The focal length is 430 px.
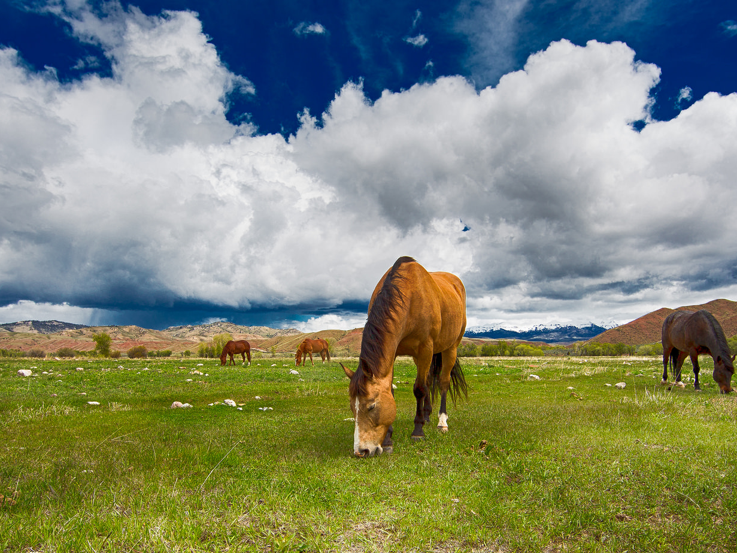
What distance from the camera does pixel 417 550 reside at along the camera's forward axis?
365cm

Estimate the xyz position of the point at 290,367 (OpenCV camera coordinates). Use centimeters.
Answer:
(-503, 600, 2802)

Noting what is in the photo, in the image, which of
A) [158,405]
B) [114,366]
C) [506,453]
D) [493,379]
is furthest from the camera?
[114,366]

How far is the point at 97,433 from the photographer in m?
8.38

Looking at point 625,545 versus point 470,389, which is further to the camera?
point 470,389

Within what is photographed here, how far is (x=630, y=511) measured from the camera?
4.43m

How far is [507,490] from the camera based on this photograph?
5050 mm

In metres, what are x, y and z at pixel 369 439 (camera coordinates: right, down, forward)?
(0.03, 2.49, 6.56)

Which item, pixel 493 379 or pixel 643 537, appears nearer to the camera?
pixel 643 537

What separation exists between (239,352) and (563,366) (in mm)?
23509

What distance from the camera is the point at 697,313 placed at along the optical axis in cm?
1670

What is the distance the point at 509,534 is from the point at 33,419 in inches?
413

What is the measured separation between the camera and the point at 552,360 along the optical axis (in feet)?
123

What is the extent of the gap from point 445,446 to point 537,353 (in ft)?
204

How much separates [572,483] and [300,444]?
14.1 ft

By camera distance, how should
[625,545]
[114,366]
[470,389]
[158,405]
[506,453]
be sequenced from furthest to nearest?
[114,366], [470,389], [158,405], [506,453], [625,545]

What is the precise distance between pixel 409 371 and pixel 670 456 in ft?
59.8

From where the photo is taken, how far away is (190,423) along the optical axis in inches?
381

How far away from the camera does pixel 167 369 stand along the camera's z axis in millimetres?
25644

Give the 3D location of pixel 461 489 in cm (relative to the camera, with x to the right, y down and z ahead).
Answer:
(111, 255, 514)

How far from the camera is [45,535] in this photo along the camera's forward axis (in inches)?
143

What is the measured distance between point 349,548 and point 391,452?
10.5 feet

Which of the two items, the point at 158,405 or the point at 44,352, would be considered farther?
the point at 44,352
